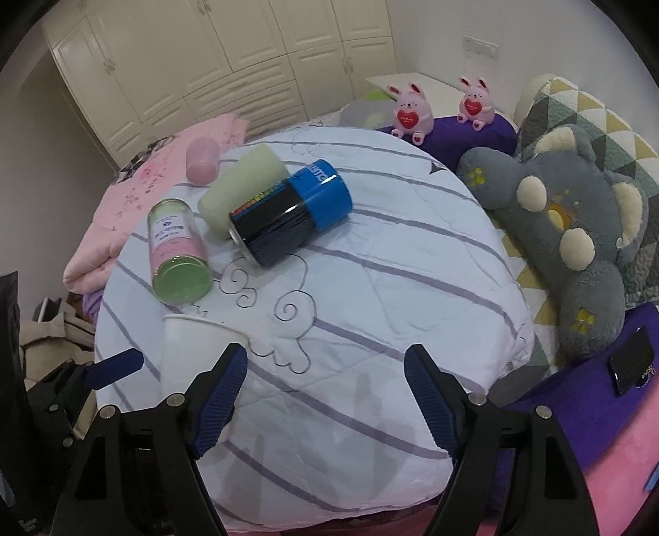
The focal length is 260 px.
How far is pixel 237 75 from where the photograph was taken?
135.9 centimetres

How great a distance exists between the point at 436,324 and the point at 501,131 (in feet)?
2.445

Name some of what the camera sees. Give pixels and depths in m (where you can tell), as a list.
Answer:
- grey plush (572,241)
- cup (195,342): 0.152 m

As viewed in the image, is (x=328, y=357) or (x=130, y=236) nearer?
(x=328, y=357)

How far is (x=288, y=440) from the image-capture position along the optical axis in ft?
0.510

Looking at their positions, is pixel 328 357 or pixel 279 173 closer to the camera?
pixel 328 357

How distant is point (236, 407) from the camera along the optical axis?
177mm

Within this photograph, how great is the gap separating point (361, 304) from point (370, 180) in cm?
16.3

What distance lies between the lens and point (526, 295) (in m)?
0.490

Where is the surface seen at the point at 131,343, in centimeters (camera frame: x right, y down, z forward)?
(-23.9, 8.8, 23.6)

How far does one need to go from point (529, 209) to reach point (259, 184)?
0.600 meters

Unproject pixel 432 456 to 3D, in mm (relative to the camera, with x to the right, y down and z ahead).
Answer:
(72, 128, 133)

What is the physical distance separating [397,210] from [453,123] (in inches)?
22.61

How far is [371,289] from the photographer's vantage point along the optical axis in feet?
0.704

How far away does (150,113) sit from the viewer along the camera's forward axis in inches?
52.00

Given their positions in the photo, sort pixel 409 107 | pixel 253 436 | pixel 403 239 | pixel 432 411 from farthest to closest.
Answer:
pixel 409 107
pixel 403 239
pixel 253 436
pixel 432 411

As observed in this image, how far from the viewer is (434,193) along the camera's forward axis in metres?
0.266

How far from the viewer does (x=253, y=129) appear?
5.632 ft
